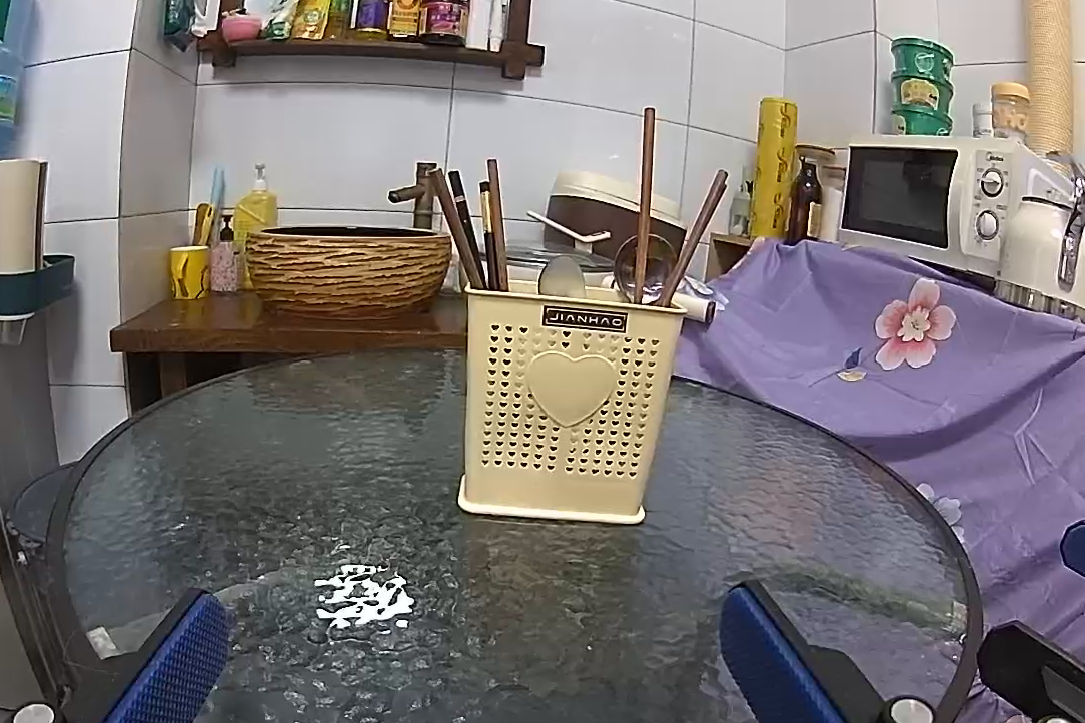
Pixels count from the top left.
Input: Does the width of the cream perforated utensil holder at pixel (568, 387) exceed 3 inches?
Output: Yes
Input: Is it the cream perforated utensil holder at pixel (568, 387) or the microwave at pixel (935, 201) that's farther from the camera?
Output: My answer is the microwave.
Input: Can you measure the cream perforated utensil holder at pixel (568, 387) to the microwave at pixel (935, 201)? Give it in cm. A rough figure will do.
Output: 96 centimetres or so.
